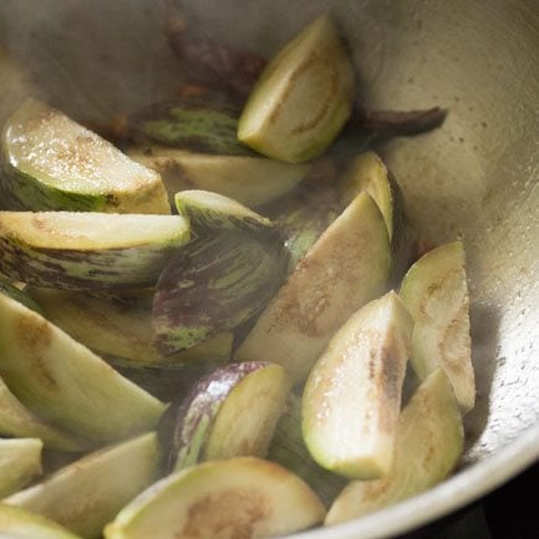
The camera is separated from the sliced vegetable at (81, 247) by 0.352 metres.
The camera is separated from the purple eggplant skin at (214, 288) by 0.356 metres.
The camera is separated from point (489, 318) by 0.382 metres.
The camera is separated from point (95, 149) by 0.403 metres.
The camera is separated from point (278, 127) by 0.409 metres.
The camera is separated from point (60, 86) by 0.447 metres.
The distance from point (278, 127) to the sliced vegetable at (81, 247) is 0.088 metres.
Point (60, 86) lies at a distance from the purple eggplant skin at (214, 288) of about 0.120 metres.
